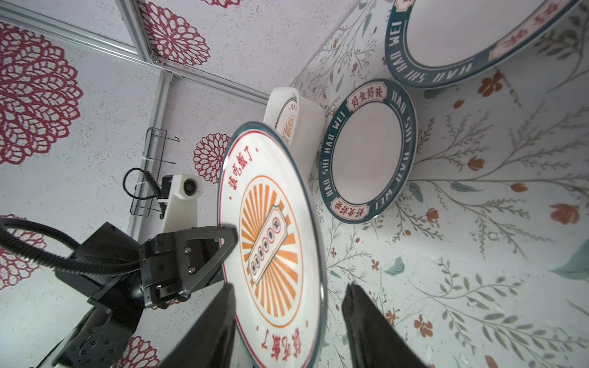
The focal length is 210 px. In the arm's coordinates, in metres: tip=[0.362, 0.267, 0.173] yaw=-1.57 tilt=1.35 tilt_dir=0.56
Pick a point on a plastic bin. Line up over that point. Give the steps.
Plastic bin: at (303, 121)
Spot straight below the gripper: (323, 296)
Error right in the picture ≈ -0.139 m
Error up in the picture ≈ 0.256 m
Picture right, in the arm's axes = (cos(yaw), sin(yaw)) = (cos(-1.57), sin(-1.57)) = (0.001, -1.000)
Picture up, in the arm's axes = (-sin(yaw), cos(yaw)) = (1.000, 0.001)
Move = error right × picture right + error up × picture up = -0.139 × (0.001, -1.000) + 0.256 × (1.000, 0.001) = (0.256, 0.139) m
Goal = tip + move = (0.362, 0.267) + (0.256, 0.139) = (0.618, 0.406) m
Length of the move = √(0.256² + 0.139²) = 0.291 m
Lined up before moving (within 0.02 m)? 0.291 ≥ 0.02, so no
